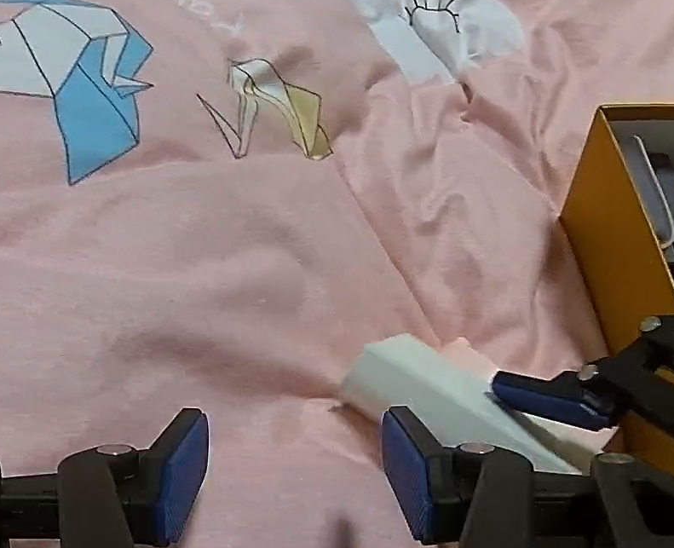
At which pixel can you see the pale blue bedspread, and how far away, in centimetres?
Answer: I can't tell, because I don't see any pale blue bedspread.
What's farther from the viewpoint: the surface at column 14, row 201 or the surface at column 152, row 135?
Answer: The surface at column 152, row 135.
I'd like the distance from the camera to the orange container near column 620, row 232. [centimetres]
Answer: 30.5 centimeters.
